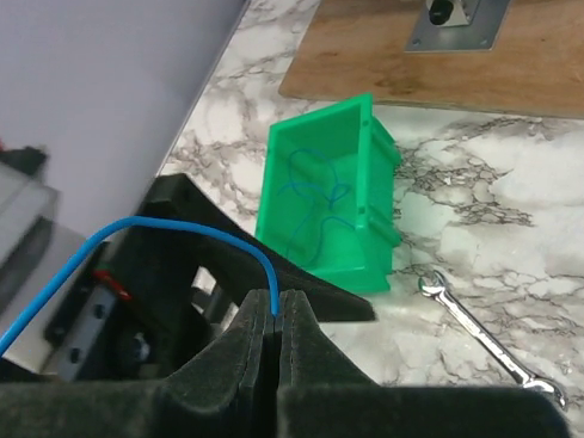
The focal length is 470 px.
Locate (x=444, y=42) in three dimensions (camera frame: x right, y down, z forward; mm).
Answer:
(162, -186, 498)

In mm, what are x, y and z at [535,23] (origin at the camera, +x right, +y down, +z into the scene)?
(233, -187, 447)

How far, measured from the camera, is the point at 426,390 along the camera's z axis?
0.033 meters

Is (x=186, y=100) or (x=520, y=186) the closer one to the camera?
(x=520, y=186)

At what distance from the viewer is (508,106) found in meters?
0.433

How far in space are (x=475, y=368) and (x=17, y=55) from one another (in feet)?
2.208

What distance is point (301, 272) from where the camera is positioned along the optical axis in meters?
0.233

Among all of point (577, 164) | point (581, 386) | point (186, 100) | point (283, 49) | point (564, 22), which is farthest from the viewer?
point (186, 100)

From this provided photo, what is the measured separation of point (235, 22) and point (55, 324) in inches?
29.39

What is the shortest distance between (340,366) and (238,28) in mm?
788

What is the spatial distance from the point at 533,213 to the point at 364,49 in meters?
0.289

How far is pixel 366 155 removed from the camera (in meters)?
0.419

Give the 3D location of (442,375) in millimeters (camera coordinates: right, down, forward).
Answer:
(126, 131, 383)

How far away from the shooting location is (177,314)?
214mm

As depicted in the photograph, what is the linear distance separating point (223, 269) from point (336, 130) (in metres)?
0.294

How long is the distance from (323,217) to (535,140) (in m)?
0.221

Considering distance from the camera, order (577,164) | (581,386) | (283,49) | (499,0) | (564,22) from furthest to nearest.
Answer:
(283,49) → (499,0) → (564,22) → (577,164) → (581,386)

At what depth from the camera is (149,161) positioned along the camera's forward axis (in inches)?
31.53

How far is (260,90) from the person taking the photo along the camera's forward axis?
67.9 cm

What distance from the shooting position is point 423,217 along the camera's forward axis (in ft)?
1.479

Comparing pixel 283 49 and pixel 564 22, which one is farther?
pixel 283 49

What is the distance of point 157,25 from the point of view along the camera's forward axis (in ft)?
2.484

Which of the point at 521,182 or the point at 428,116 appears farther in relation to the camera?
the point at 428,116
